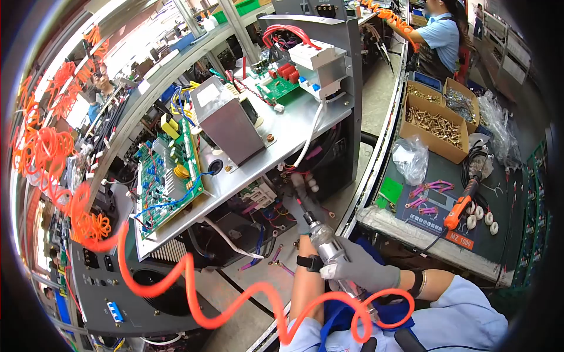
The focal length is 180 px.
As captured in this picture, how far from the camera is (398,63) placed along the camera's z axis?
70.6 cm

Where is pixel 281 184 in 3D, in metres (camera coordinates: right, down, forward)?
(-0.001, 0.033, 0.396)

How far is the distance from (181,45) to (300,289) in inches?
37.45

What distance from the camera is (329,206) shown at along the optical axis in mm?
491

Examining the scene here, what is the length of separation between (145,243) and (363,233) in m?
0.599

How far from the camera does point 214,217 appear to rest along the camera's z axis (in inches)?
13.79

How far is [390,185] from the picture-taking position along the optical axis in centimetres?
44.1

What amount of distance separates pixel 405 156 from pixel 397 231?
22.2 centimetres

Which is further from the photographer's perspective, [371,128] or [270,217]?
[371,128]

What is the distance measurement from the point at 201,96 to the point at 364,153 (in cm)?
49.9

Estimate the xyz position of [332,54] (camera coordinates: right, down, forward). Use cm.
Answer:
(6.7, -15.4, 19.9)

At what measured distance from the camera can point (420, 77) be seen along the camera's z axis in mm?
559

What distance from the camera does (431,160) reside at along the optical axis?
1.389ft

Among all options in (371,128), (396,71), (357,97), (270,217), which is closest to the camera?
(357,97)

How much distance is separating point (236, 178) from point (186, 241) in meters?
0.352

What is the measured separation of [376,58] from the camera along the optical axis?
74.2 cm

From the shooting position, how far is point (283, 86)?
0.306 m

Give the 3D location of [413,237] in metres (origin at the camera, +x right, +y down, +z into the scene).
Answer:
(0.343, 0.178, 0.352)

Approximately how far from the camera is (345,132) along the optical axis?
37.3 cm

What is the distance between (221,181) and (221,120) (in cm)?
10.5

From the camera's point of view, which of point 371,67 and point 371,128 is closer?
point 371,128

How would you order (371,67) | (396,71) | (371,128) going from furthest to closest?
(371,67), (396,71), (371,128)
